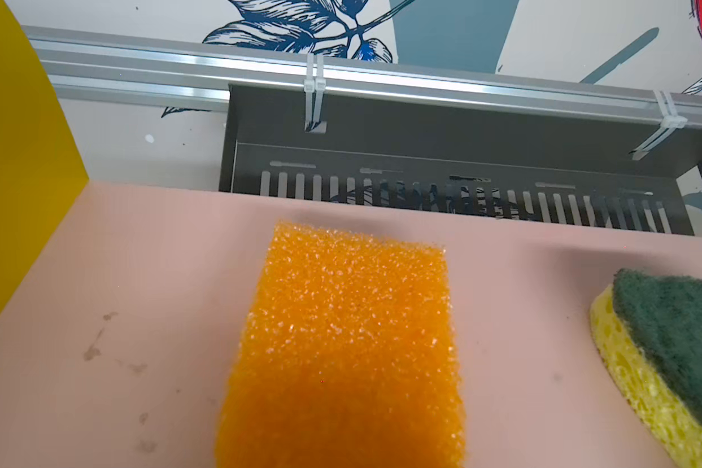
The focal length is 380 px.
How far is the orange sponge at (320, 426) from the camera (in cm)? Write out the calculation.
Actual size ≈ 6.6 cm
Edges: (221, 410), (465, 451)
Size in the image = sqrt((465 - 221)^2 + (451 - 410)^2) = 247 px
Distance from the camera = focal length * actual size / size in the image = 380 * 6.6 / 247 = 10.2 cm
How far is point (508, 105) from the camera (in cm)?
28.2
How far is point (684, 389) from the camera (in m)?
0.122
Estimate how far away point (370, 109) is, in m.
0.285
